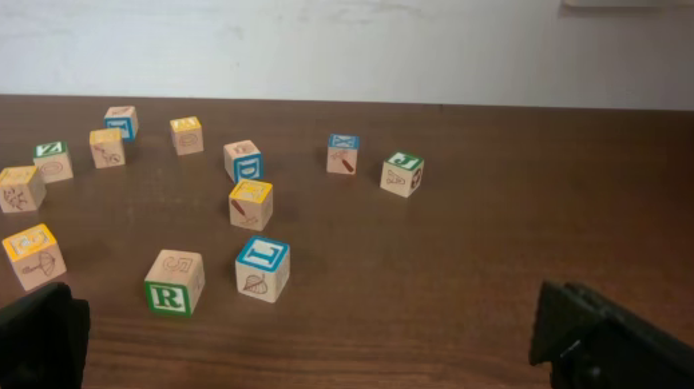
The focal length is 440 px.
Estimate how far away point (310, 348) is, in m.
0.278
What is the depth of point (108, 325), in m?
0.291
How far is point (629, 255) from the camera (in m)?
0.355
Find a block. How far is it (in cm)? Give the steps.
Position in the image: (175, 280)
Edges: (172, 315), (176, 251)
Span in the image = sqrt((176 - 172)**2 + (315 - 251)**2) = 64 px
Real span ~ 4.3 cm
Depth = focal length * real span / span in the image = 440 * 4.3 / 64 = 29.6 cm
